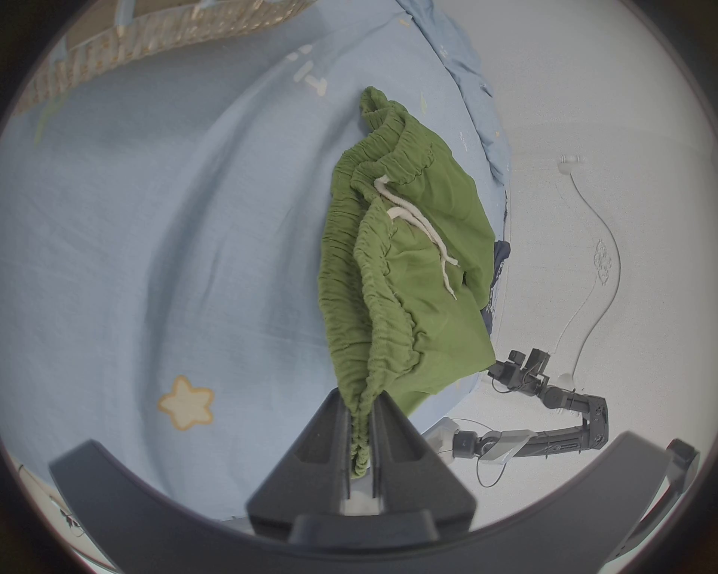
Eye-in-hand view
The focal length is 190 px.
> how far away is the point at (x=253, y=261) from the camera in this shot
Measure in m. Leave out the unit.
0.103
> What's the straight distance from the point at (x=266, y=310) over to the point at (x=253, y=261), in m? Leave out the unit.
0.031
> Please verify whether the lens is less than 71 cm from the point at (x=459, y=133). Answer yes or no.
yes
